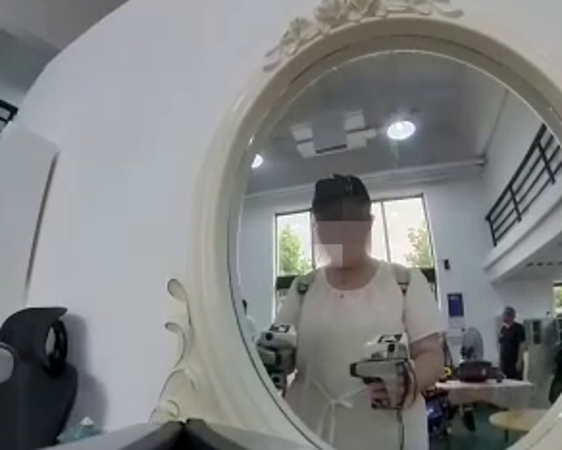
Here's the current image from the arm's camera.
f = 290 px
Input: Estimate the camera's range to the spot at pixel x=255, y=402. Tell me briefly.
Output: Maybe 282 mm.
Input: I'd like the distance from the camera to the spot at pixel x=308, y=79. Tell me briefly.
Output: The spot at pixel x=308, y=79 sits about 472 mm away.
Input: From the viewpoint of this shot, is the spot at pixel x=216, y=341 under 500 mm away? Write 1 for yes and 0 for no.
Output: 1
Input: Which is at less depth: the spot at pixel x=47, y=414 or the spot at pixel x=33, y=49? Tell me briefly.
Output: The nearer one is the spot at pixel x=47, y=414.
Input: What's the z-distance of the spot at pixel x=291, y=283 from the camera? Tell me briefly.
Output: Maybe 377 mm.
